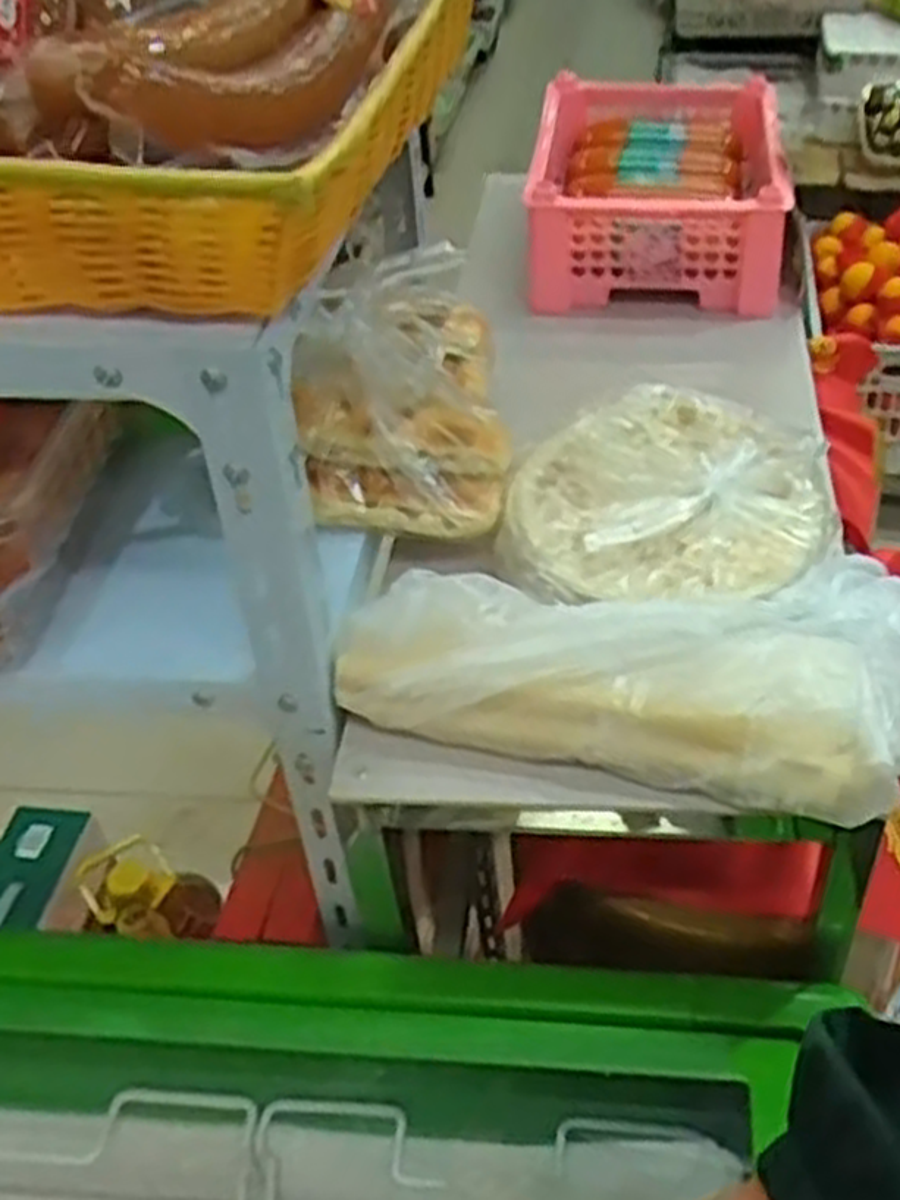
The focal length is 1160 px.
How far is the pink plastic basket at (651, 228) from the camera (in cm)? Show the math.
Opposite edges: (523, 194), (794, 196)
Real span ≈ 23.7 cm
Span in the image = sqrt((794 - 523)^2 + (196 - 194)^2) = 271 px
Depth = focal length * real span / span in the image = 1160 * 23.7 / 271 = 101.4 cm
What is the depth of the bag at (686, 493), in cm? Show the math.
Opposite edges: (497, 532), (838, 522)
Real span ≈ 21.1 cm
Span in the image = sqrt((838 - 497)^2 + (532 - 522)^2) = 341 px
Depth = focal length * real span / span in the image = 1160 * 21.1 / 341 = 71.8 cm
